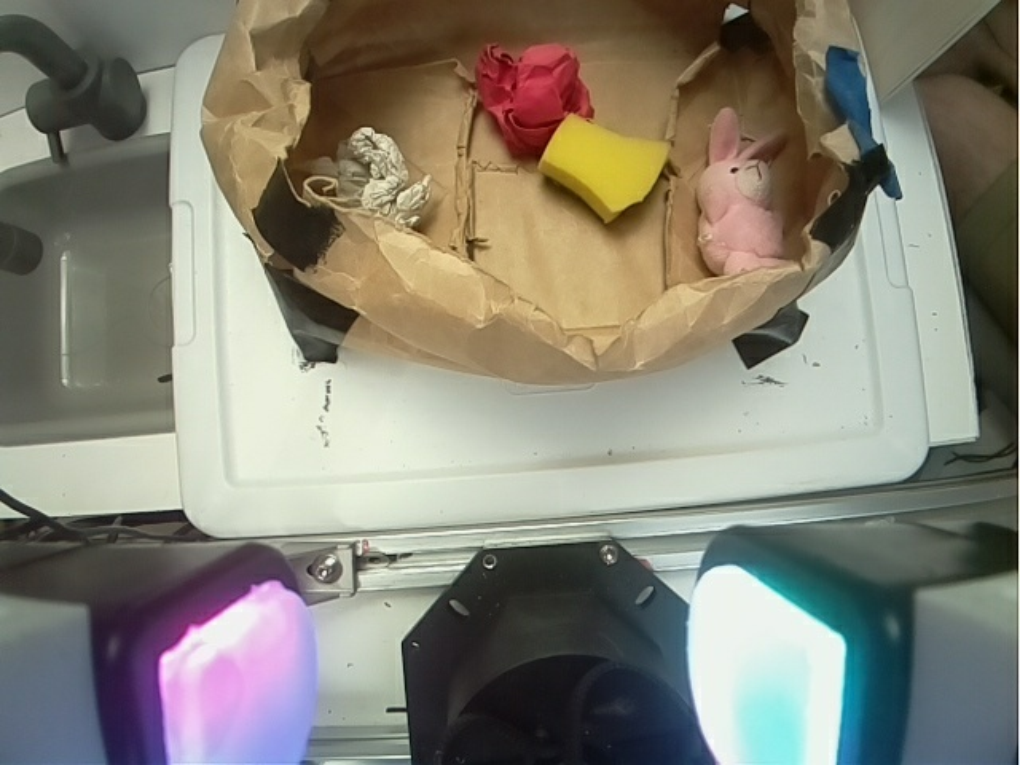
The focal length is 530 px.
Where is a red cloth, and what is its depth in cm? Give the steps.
Pixel: (529, 94)
Endpoints: (491, 113), (578, 61)
Size in the image = √((578 − 491)² + (113 − 61)²) = 101 px
True size ≈ 4.9 cm
Distance = focal length × true size / size in the image = 530 × 4.9 / 101 = 25.7 cm
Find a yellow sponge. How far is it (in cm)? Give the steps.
Pixel: (611, 168)
Endpoints: (553, 134), (650, 190)
Size in the image = √((650 − 553)² + (190 − 134)²) = 112 px
True size ≈ 5.4 cm
Distance = focal length × true size / size in the image = 530 × 5.4 / 112 = 25.6 cm
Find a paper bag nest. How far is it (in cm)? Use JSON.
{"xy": [324, 67], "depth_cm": 28.2}
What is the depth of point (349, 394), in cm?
28.2
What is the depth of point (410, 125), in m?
0.287
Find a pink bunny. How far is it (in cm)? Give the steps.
Pixel: (738, 227)
Endpoints: (697, 191), (770, 190)
Size in the image = √((770 − 697)² + (191 − 190)²) = 73 px
True size ≈ 3.5 cm
Distance = focal length × true size / size in the image = 530 × 3.5 / 73 = 25.4 cm
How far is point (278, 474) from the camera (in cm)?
28.1
